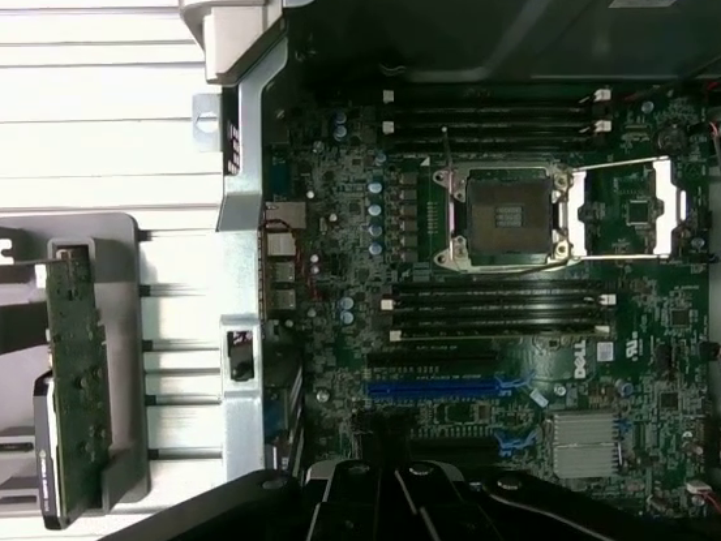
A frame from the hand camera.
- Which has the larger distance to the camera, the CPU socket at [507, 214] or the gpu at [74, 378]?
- The CPU socket
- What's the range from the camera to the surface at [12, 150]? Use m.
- Around 0.362 m
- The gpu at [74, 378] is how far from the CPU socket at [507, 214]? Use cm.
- Around 29.6 cm
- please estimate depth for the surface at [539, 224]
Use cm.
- Around 35.4 cm
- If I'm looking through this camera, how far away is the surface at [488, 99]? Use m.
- Around 0.352 m
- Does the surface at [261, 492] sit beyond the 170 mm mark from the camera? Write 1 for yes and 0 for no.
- 0
